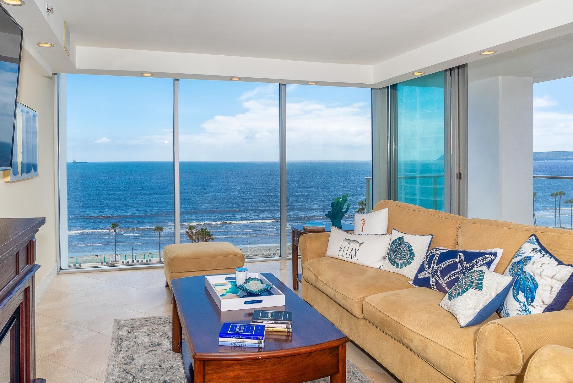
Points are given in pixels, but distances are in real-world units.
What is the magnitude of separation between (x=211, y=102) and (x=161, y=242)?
1.90 meters

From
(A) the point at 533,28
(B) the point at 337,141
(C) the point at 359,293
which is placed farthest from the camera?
(B) the point at 337,141

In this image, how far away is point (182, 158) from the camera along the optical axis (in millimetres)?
5325

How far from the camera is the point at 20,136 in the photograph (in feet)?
11.0

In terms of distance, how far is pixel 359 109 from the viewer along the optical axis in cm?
585

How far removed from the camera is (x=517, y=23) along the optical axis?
331cm

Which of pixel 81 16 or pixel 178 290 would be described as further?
pixel 81 16

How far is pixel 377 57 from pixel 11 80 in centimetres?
363

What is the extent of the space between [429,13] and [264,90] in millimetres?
2631

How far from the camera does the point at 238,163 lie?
18.4 feet

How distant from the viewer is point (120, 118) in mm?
5114

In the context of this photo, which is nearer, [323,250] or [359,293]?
[359,293]

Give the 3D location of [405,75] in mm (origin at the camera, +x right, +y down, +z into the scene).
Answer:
(1312, -1268, 4695)

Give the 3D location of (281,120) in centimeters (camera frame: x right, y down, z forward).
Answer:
(-6, -92, 556)

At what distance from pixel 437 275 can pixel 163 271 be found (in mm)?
3457

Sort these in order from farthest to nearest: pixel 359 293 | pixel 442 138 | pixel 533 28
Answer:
pixel 442 138, pixel 533 28, pixel 359 293

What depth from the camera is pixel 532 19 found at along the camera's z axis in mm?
3204

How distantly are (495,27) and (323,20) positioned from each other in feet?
4.64

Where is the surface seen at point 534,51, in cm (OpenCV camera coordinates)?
(261, -147, 448)

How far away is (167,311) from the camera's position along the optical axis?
3631 mm

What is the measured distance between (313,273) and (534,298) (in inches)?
67.2

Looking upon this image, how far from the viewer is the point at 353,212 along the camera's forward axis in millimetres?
6138

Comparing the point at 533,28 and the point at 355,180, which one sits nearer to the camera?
the point at 533,28
